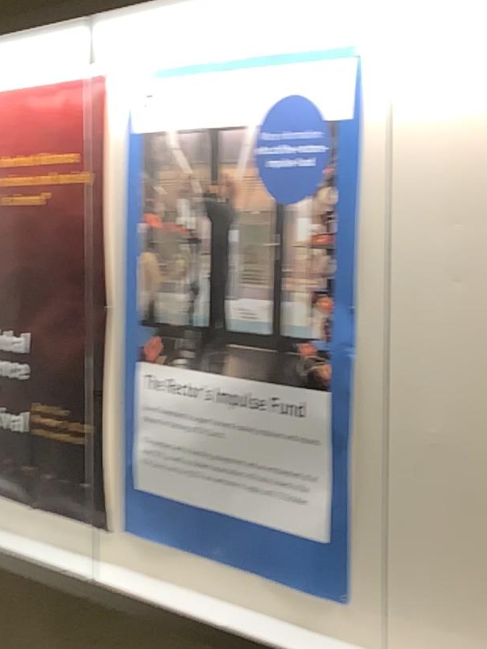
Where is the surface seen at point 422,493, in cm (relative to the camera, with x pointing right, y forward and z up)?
(35, 248, -33)

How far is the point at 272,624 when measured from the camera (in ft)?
9.05

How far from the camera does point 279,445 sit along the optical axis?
9.12 feet

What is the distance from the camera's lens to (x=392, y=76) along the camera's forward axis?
249cm

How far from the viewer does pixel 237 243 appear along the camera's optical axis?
2.86 metres

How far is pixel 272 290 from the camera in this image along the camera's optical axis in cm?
277

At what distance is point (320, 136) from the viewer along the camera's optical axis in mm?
2649

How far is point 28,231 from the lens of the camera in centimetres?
357

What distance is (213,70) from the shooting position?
114 inches

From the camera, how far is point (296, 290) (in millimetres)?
2714

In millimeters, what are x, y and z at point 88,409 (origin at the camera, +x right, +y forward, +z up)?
(-412, 3387, -227)

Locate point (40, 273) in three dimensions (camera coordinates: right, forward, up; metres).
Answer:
(-0.56, 3.54, 0.14)
